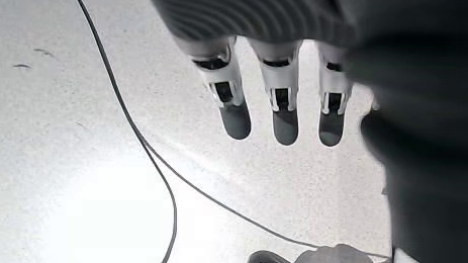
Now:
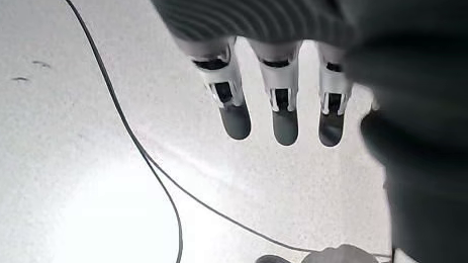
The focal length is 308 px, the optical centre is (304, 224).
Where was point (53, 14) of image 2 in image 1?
[57, 4]
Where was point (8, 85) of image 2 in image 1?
[9, 71]
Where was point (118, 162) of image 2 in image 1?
[116, 152]
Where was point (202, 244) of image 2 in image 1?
[197, 237]
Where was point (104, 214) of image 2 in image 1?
[100, 204]
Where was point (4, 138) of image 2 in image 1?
[3, 124]
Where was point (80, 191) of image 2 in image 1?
[76, 180]
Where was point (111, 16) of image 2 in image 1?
[116, 8]
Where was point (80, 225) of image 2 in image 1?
[75, 213]
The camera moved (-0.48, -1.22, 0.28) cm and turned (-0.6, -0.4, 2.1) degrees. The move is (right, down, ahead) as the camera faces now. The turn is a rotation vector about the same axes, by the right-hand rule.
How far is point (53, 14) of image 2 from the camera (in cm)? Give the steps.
In image 1: (57, 4)
Lens distortion: small
Without the rotation = (57, 4) rotated by (0.6, 0.4, -2.1) degrees = (51, 10)
Parallax in y = 10 - 14 = -4 px, too small to triangulate
Estimated depth ≈ 61.7 cm
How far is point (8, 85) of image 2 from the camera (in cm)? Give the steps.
In image 1: (9, 71)
Lens distortion: small
Without the rotation = (9, 71) rotated by (0.6, 0.4, -2.1) degrees = (6, 79)
Parallax in y = 79 - 85 = -6 px, too small to triangulate
Estimated depth ≈ 60.4 cm
